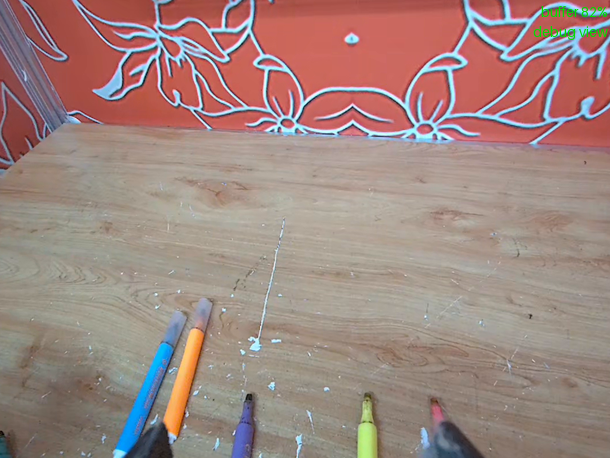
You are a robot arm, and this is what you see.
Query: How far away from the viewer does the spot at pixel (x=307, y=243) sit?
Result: 47.3 cm
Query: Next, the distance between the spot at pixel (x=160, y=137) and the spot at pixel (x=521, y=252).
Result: 59.8 cm
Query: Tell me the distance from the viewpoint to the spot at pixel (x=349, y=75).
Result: 59.3 cm
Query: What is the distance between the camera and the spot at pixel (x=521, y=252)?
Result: 42.8 cm
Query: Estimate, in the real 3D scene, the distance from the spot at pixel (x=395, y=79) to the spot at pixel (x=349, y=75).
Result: 7.2 cm
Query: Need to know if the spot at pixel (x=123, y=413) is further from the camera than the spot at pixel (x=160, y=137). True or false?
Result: false
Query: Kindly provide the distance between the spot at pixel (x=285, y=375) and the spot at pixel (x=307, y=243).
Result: 15.9 cm
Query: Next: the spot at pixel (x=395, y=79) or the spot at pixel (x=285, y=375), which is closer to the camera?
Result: the spot at pixel (x=285, y=375)
